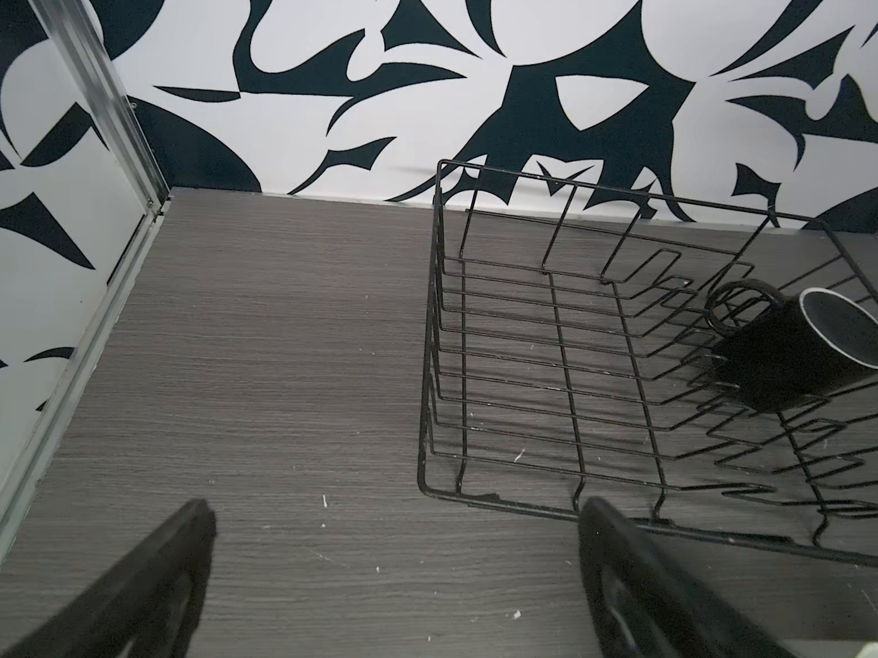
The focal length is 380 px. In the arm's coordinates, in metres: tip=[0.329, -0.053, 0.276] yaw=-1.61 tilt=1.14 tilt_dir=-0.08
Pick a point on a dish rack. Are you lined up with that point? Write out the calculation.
Dish rack: pixel (575, 402)
Where the gripper would land if lowered straight down: (362, 591)
Gap right in the picture ≈ 0.220 m
Gap up in the picture ≈ 0.154 m
Picture right, in the arm's axes = (cos(yaw), sin(yaw)) = (cos(-1.61), sin(-1.61)) = (-0.039, -0.999)
Picture up, in the arm's axes = (-sin(yaw), cos(yaw)) = (0.999, -0.039)
Move = gap right × picture right + gap up × picture up = 0.220 × (-0.039, -0.999) + 0.154 × (0.999, -0.039) = (0.145, -0.226) m
Target = tip + move = (0.329, -0.053) + (0.145, -0.226) = (0.474, -0.279) m
Distance to move = √(0.145² + (-0.226)²) = 0.269 m
Lined up (within 0.02 m)? 0.269 ≥ 0.02, so no
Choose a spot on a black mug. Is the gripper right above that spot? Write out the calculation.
Black mug: pixel (816, 344)
Where the gripper would land if lowered straight down: (362, 591)
Gap right in the picture ≈ 0.386 m
Gap up in the picture ≈ 0.158 m
Picture right, in the arm's axes = (cos(yaw), sin(yaw)) = (cos(-1.61), sin(-1.61)) = (-0.039, -0.999)
Picture up, in the arm's axes = (-sin(yaw), cos(yaw)) = (0.999, -0.039)
Move = gap right × picture right + gap up × picture up = 0.386 × (-0.039, -0.999) + 0.158 × (0.999, -0.039) = (0.143, -0.392) m
Target = tip + move = (0.329, -0.053) + (0.143, -0.392) = (0.472, -0.445) m
Distance to move = √(0.143² + (-0.392)²) = 0.417 m
Lined up (within 0.02 m)? 0.417 ≥ 0.02, so no
